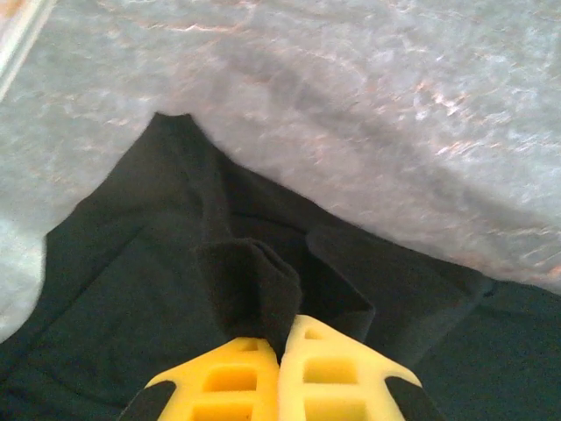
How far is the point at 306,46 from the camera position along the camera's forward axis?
0.858 feet

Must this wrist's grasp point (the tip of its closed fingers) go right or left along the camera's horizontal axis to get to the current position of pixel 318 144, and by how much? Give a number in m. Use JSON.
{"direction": "right", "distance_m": 0.032}

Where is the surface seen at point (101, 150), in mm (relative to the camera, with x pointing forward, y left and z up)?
(263, 134, 47)

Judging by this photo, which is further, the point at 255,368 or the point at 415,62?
the point at 415,62

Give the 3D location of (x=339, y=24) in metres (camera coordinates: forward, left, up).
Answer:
(0.261, -0.048, 0.142)

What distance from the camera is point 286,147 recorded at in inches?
10.55

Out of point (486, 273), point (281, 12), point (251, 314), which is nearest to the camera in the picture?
point (251, 314)

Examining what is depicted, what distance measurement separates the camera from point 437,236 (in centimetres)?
27.9

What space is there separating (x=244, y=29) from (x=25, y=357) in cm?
30.7

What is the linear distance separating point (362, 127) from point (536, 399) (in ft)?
0.863

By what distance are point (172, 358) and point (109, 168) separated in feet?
0.513

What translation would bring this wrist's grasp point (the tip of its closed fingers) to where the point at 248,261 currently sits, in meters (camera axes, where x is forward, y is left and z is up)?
(0.004, 0.009, 0.021)

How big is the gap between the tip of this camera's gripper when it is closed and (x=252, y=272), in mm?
20

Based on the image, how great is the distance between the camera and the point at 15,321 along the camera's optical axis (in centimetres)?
27.3

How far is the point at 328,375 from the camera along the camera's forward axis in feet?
0.238

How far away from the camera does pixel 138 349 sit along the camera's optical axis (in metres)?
0.272

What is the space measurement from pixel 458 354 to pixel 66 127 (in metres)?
0.357

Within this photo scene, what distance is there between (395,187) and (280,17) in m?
0.158

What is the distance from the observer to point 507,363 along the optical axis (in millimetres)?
278

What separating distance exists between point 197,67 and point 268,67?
5.4cm

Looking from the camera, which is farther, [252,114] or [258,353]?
[252,114]

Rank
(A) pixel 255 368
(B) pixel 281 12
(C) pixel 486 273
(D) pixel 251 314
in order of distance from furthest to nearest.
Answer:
(C) pixel 486 273 > (B) pixel 281 12 > (D) pixel 251 314 > (A) pixel 255 368

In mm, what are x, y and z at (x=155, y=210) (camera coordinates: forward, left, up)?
(263, 92, 0)

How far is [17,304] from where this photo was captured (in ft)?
0.892

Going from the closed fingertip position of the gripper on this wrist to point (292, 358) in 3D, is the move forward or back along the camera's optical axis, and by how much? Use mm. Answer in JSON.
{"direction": "back", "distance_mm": 23}

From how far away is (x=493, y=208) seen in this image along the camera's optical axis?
278 millimetres
